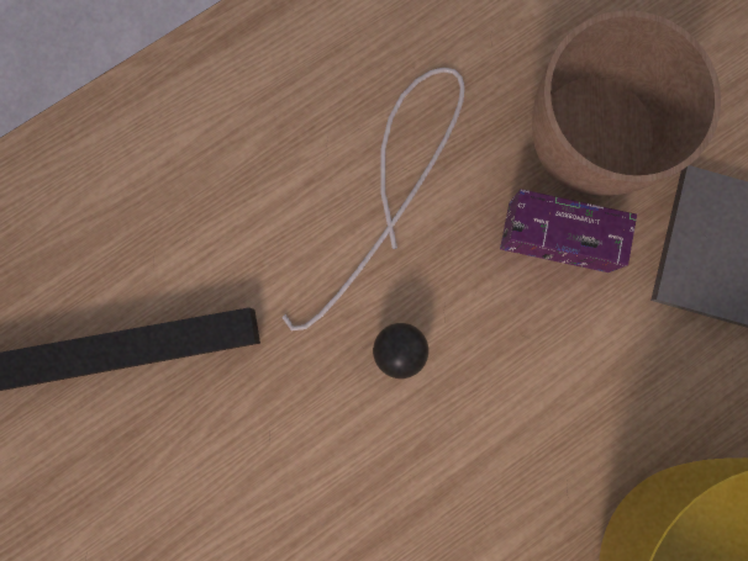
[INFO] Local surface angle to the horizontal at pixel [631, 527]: 82°
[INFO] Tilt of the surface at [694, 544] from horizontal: 0°
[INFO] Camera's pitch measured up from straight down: 7°
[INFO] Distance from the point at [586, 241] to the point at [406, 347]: 15cm
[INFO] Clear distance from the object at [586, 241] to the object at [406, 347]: 9cm
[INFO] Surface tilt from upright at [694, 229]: 90°
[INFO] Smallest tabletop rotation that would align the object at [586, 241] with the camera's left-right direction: 12°
